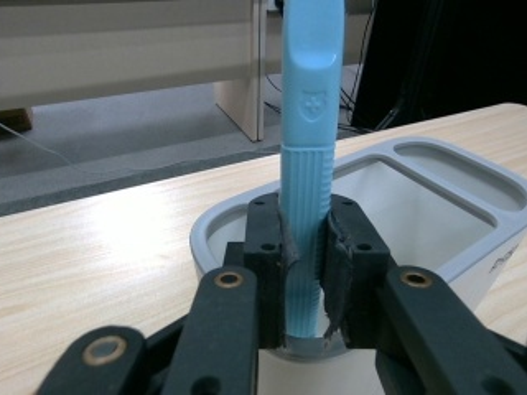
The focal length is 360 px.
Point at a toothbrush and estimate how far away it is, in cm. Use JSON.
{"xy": [313, 17], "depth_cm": 7.5}
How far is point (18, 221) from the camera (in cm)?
30.1
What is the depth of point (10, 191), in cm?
139.9
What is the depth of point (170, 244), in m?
0.285
